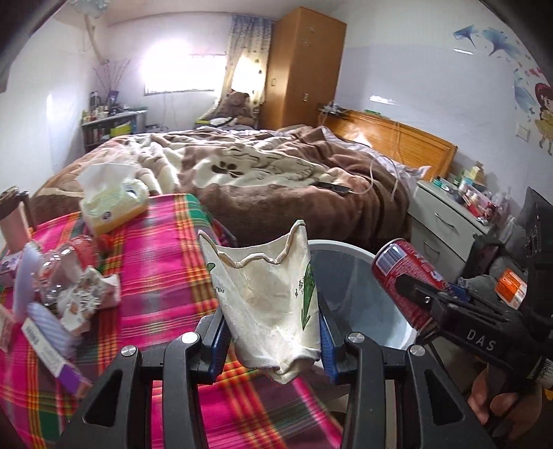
Find the depth of the point at (285, 370). Roughly is fine. Answer in a sentence.

I'd estimate 0.08m.

Report the depth value at the point at (245, 271). Roughly is fine. Answer in a sentence.

It's roughly 0.12m from the lens.

What's the z-distance of the point at (345, 307) from the camera? Roughly is fine. Tell me briefly.

Somewhere near 0.40m.

Could you check which is nearer to the camera, the point at (130, 368) or the point at (281, 270)? Answer in a sentence.

That would be the point at (130, 368).

